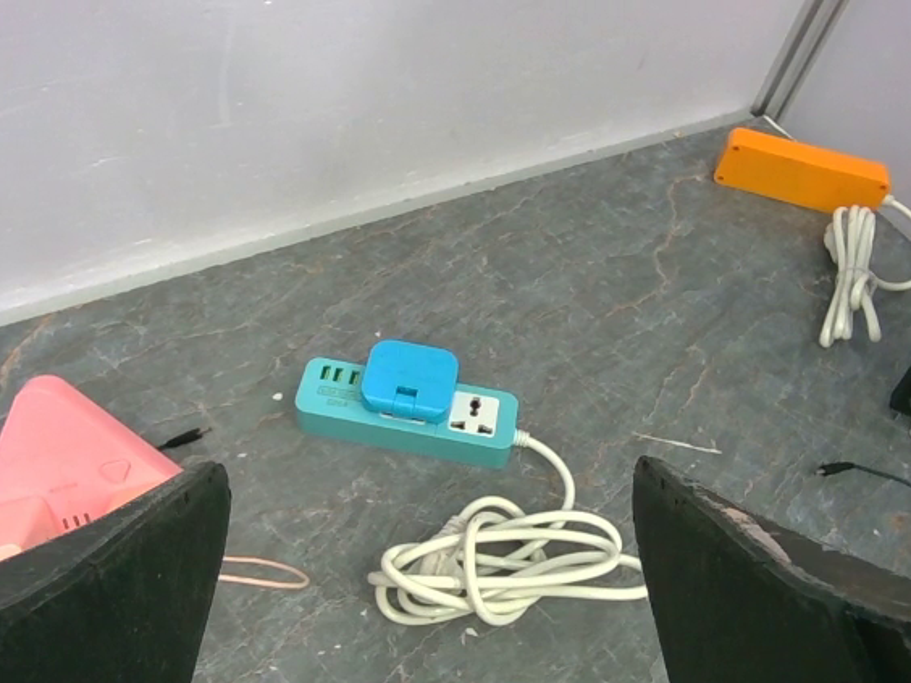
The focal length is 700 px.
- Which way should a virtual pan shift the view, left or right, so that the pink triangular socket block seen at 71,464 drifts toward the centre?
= left
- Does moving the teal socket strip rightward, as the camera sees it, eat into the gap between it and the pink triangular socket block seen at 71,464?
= no
